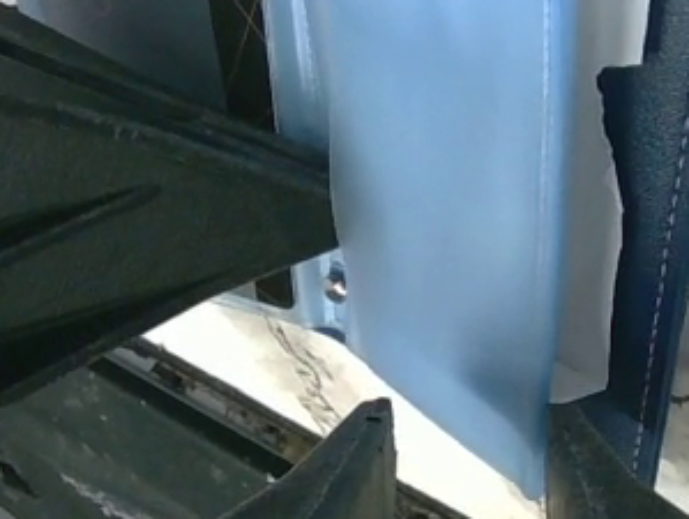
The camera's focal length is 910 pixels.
(1) is the spot at (561,151) closer than 260mm to the camera
Solution: yes
(2) Where along the depth axis is the spot at (616,379), counting from the camera? I need it in millimeters. Roughly is fine. Just the number.
Solution: 150
(3) Taking depth into account, what's the distance between the spot at (31,160) and the spot at (390,151)? I need it in millimeters. Roughly is fine. Just the number.
Solution: 57
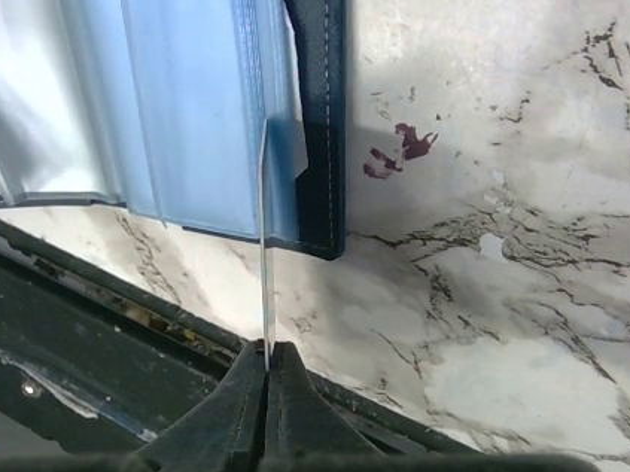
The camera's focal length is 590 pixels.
(4) is the spot at (18,128) closer than 100mm to the camera
Solution: no
(5) Where along the depth axis is the spot at (401,215), counting from the camera? I need it in millimeters. Roughly is fine. Just the number.
Solution: 160
(6) Taking depth into account, what's the distance between the spot at (602,75) and the spot at (213,439)? I need it in millimeters. Roughly is fine. Just the number.
Solution: 105
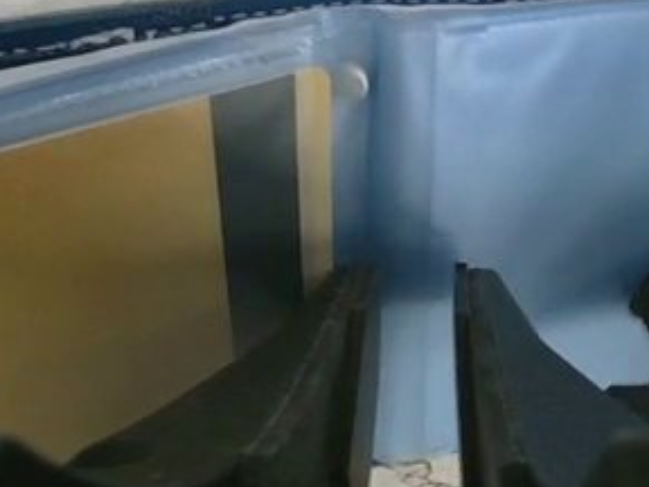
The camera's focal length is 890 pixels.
(7) is the spot at (409,95) closer than 90mm to the camera
Solution: no
(8) Where along the depth axis is the spot at (539,307), counting from the camera? I need it in millimeters. Roughly is fine. Just the number.
Solution: 166
(9) Taking depth into account, what's the distance between the spot at (287,402) and the spot at (539,307)? I need it in millimeters. Roughly is fine. Just the number.
Solution: 88
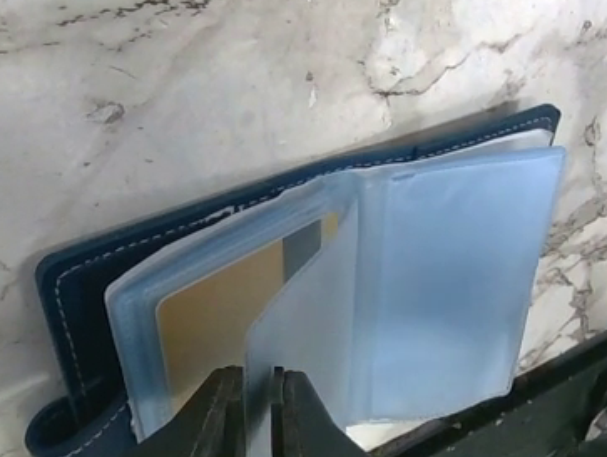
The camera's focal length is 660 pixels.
(10) is the spot at (467,235) closer than 410mm to the camera
Solution: yes
(11) Where along the depth axis is the spot at (263,61), counting from the camera? I need it in millimeters. Roughly is fine. Just the number.
Solution: 145
(12) Taking depth into account, what's the distance between the spot at (183,452) and the spot at (260,246)? I need it in millimeters. Roughly is fine. Just the number.
Solution: 65
